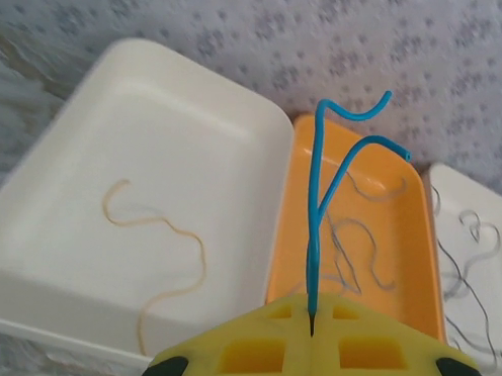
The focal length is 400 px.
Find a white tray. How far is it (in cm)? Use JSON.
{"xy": [200, 145], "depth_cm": 55.8}
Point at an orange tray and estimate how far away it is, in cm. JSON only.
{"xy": [396, 217], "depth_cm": 66.4}
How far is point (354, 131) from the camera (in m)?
0.667
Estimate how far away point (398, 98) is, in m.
0.609
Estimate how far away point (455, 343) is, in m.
0.599
